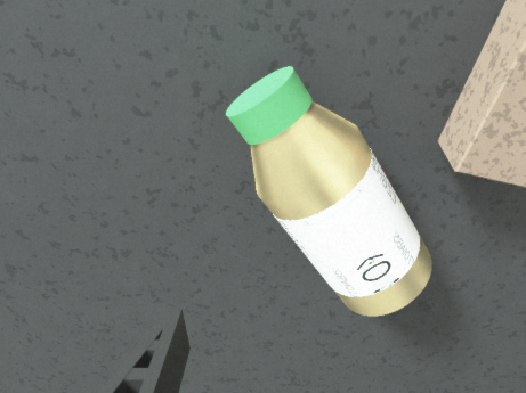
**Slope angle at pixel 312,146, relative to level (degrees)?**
approximately 40°

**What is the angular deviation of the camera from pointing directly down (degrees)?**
approximately 35°

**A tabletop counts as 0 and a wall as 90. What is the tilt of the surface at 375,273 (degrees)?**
approximately 10°

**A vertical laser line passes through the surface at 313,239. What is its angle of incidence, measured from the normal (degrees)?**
approximately 24°

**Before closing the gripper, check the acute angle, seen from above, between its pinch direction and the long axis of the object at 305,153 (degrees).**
approximately 58°

